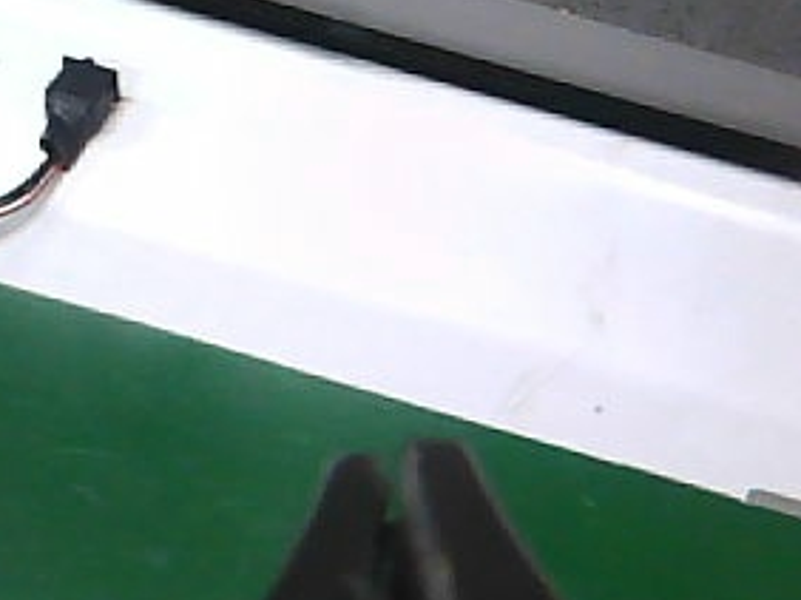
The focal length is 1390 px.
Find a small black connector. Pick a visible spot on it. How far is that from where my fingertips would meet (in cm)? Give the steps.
Where the fingertips would meet: at (421, 562), depth ≈ 11.7 cm
Small black connector: at (83, 95), depth ≈ 48.7 cm
Forward = object depth - fingertip depth = 48.7 - 11.7 = 37.0 cm
Right of the fingertips ≈ -10.8 cm
Down from the fingertips ≈ -6.1 cm
Distance = √(forward² + right² + down²) = √(37.0² + (-10.8)² + (-6.1)²) = 39.0 cm
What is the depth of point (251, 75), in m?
0.514
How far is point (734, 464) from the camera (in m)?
0.428
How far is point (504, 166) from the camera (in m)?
0.498
